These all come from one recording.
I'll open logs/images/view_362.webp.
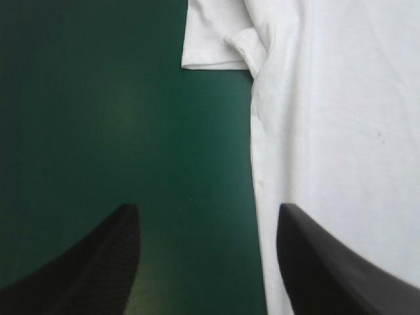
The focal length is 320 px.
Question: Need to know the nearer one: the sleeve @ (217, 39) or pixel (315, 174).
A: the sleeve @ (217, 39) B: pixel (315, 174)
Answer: B

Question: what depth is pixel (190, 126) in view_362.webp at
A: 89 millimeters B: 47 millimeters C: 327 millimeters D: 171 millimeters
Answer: C

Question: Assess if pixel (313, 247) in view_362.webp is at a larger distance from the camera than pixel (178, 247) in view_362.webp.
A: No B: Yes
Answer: A

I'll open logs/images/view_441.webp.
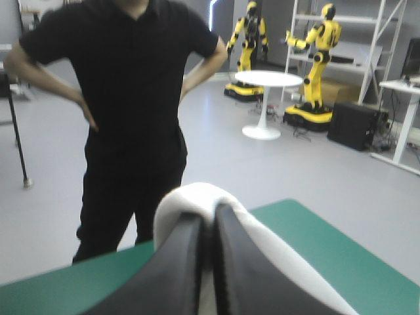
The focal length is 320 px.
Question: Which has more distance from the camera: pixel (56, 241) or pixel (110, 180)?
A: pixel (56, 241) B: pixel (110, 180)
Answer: A

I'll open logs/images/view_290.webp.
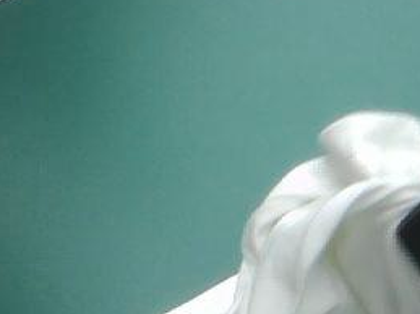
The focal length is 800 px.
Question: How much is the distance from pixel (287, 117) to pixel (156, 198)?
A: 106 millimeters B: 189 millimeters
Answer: A

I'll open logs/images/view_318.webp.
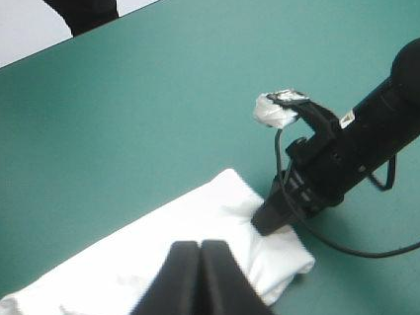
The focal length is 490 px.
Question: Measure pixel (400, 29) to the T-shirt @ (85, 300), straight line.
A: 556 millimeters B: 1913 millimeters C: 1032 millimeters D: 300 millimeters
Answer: A

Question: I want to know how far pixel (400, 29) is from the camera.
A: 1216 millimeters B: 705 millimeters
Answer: B

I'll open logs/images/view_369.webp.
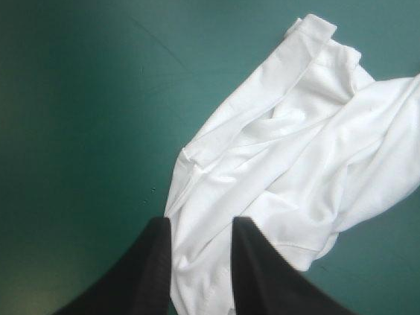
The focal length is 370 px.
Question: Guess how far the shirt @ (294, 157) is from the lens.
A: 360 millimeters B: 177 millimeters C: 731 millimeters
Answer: A

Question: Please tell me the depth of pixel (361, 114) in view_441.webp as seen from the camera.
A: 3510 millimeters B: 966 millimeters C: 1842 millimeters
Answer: A

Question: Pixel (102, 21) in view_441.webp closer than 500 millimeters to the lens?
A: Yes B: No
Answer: B

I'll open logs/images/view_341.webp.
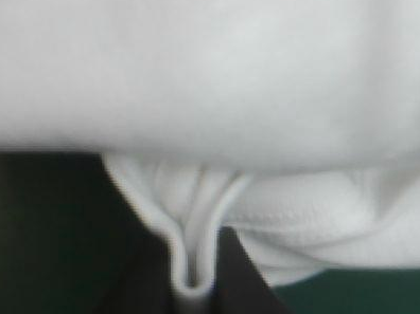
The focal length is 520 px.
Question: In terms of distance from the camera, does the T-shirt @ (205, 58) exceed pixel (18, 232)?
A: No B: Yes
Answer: A

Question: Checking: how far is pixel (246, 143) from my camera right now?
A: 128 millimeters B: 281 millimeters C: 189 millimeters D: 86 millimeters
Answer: A

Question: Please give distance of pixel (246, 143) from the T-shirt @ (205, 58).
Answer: 23 millimeters

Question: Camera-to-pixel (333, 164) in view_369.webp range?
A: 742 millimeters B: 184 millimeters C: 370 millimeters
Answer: C

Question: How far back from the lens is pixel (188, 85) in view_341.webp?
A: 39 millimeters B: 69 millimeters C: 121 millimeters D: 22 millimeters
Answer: C

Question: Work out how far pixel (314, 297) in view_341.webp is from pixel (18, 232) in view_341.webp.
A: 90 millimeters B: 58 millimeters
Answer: A

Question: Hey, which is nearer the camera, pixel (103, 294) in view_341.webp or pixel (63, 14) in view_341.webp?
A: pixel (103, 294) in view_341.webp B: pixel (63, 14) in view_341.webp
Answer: B

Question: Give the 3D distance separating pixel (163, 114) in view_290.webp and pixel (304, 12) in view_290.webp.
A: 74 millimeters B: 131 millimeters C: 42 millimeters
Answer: B

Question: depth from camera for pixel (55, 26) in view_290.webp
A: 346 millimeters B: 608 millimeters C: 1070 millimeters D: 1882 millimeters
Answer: B

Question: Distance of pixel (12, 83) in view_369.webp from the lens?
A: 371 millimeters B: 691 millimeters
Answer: A

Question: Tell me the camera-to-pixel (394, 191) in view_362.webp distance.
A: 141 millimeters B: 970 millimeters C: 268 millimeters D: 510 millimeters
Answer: C

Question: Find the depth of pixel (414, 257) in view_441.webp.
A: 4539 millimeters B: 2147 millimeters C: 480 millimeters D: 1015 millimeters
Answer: B

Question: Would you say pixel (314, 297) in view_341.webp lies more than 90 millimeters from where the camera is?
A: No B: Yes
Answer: B

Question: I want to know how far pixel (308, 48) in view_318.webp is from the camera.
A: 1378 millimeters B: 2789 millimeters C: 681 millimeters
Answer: C

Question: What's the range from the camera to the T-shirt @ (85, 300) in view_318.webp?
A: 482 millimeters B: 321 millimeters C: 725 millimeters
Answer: A

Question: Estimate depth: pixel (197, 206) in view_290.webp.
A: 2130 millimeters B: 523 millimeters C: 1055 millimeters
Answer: B

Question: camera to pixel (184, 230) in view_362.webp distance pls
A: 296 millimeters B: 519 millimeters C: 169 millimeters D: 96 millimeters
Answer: A

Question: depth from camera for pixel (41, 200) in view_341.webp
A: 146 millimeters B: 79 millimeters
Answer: A

